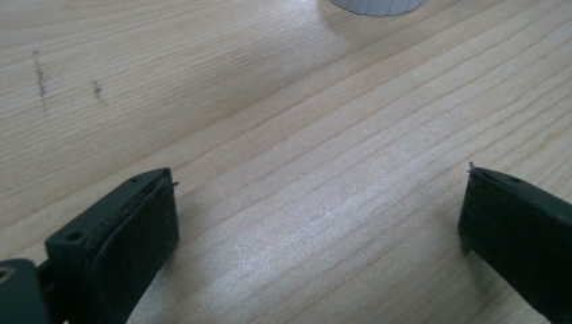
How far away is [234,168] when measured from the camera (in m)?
0.11

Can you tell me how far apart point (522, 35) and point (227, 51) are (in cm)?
13.7

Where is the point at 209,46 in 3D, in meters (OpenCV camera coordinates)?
(-0.035, -0.053, 0.134)

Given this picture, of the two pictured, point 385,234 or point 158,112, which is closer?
point 385,234

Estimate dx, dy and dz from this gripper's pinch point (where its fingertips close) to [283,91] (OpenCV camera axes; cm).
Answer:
(-1.1, -3.7, 0.8)

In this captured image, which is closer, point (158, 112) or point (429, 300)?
point (429, 300)

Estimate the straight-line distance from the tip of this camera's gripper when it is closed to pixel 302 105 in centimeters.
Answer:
3.1

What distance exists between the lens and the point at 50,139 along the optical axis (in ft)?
0.37

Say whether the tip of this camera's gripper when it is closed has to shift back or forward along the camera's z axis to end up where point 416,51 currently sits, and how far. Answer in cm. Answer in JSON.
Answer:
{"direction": "forward", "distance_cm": 1.8}

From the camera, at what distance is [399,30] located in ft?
0.45

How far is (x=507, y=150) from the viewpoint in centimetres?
10.8

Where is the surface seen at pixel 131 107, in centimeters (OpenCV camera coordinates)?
(-6.3, -2.2, 11.9)

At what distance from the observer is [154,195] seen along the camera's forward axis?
0.240 feet

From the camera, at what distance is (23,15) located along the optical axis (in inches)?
5.70

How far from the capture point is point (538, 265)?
0.211 ft

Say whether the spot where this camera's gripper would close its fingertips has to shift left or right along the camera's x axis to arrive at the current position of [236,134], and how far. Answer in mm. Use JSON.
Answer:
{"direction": "left", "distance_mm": 29}

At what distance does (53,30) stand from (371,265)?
6.91 inches

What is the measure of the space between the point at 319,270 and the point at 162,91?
0.310ft

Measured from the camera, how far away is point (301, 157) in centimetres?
10.8

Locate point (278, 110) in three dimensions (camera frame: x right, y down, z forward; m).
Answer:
(-0.003, -0.021, 0.118)

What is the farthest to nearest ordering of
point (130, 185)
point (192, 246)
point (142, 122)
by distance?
point (142, 122)
point (192, 246)
point (130, 185)

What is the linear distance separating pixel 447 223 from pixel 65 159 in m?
0.14

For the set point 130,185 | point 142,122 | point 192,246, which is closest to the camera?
point 130,185

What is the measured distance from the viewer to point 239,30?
13.8 cm

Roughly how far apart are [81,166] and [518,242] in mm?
137

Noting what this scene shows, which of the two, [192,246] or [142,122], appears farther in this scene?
[142,122]
